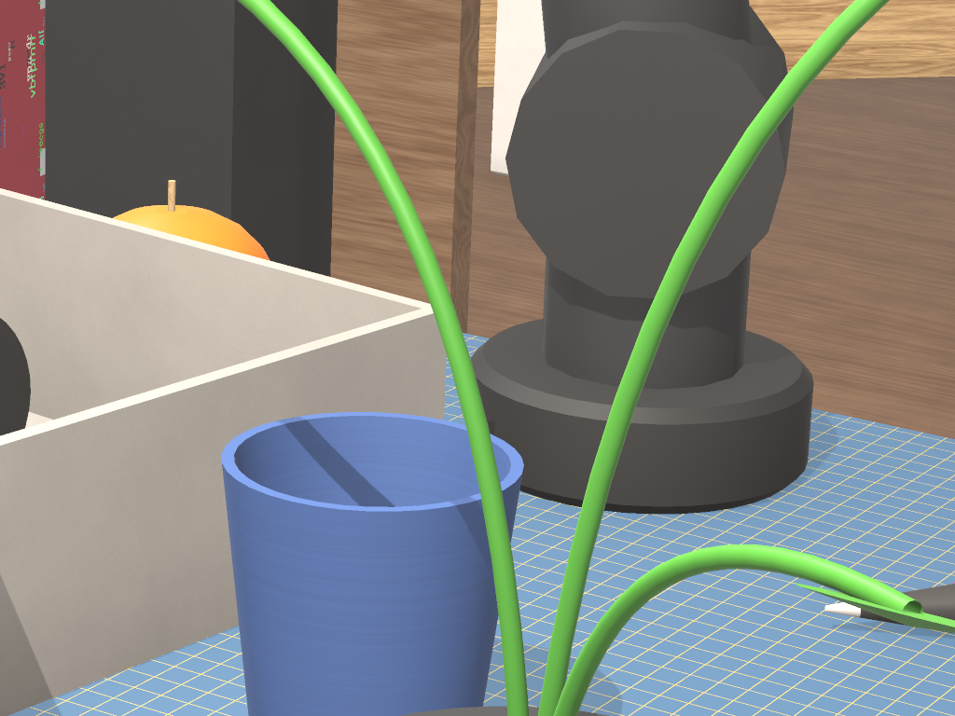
From the viewpoint, the spot at pixel (509, 221) is farther than the spot at pixel (247, 25) by approximately 103 cm.
From the viewpoint, the spot at pixel (52, 50) is farther than the spot at pixel (223, 289) by approximately 194 cm.
From the viewpoint, the spot at pixel (537, 640) is farther than the spot at pixel (296, 683) by approximately 15 cm.
In the real scene, the spot at pixel (296, 683) and the spot at pixel (223, 289) are separated by 27 cm, point to point.
The direct distance between the spot at pixel (52, 50) and the spot at pixel (537, 640) works out to 210 cm.
From the viewpoint of this photo, the spot at pixel (179, 248) is 100 cm away.
From the spot at pixel (179, 248) to the spot at pixel (509, 221) it is 286 cm.
